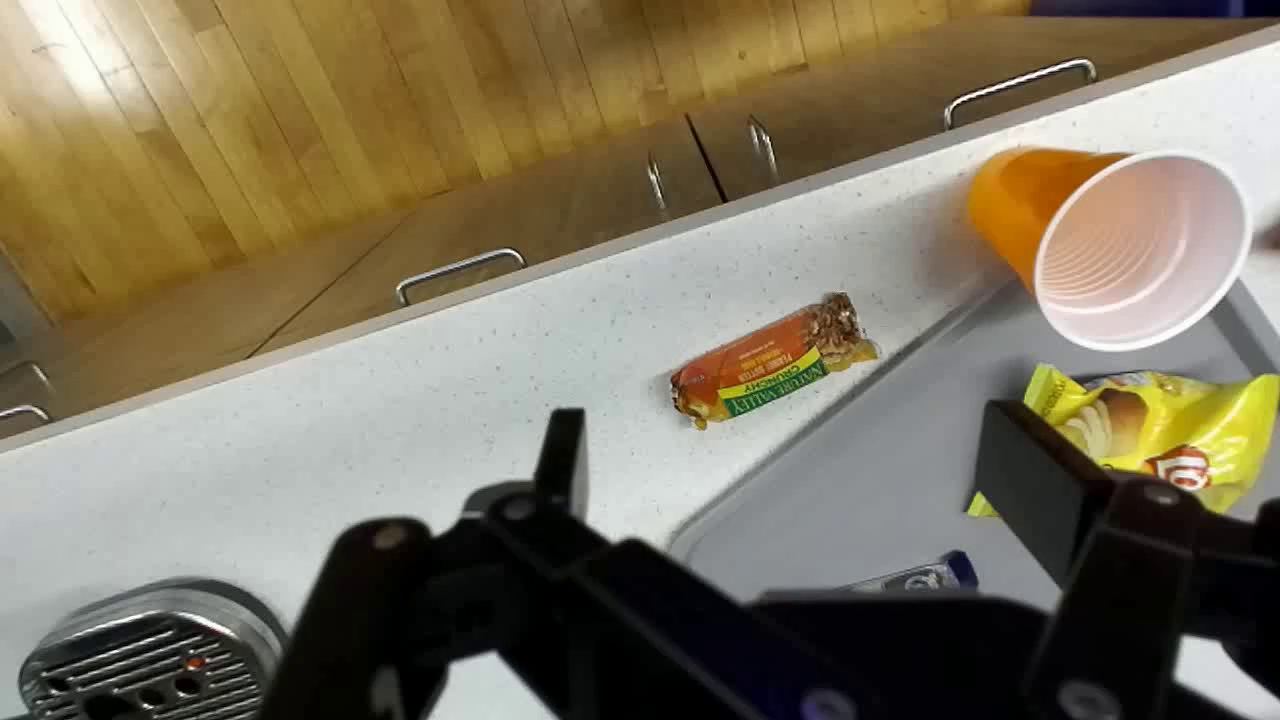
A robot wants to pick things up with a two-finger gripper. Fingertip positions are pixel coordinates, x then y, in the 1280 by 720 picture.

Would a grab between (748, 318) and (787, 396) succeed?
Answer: Yes

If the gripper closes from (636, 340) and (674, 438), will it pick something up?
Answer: No

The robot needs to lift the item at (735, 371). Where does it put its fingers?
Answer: [[746, 309], [775, 412]]

